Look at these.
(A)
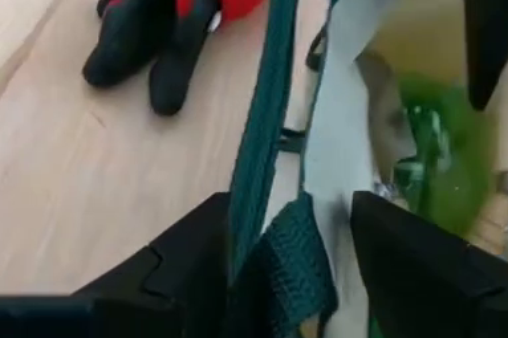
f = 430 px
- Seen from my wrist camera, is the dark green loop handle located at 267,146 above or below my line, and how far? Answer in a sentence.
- According to the wrist camera, the dark green loop handle located at 267,146 sits relative to the claw's center line at 0.010 m up.
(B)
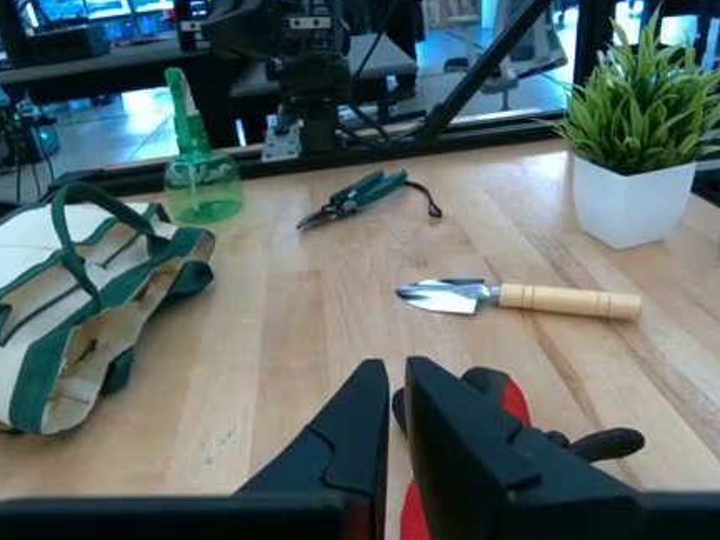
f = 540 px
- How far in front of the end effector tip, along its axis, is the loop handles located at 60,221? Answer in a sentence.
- Depth-wise, along the approach, the loop handles located at 60,221 lies in front of the fingers by 0.260 m.
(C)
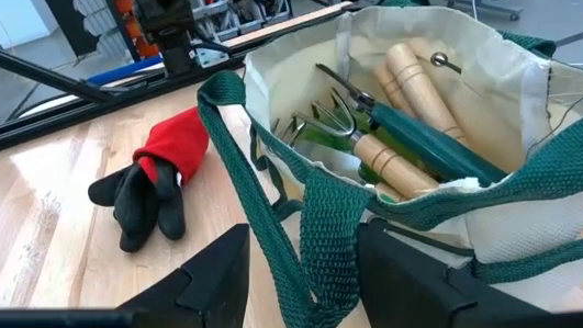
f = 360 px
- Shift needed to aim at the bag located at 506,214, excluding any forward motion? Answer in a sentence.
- Getting the TCP in line with the bag located at 506,214 takes 0.067 m right and 0.004 m up.
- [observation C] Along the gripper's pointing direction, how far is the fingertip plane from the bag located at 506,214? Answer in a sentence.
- Projected onto the approach axis, the distance from the fingertips to the bag located at 506,214 comes to 0.008 m.
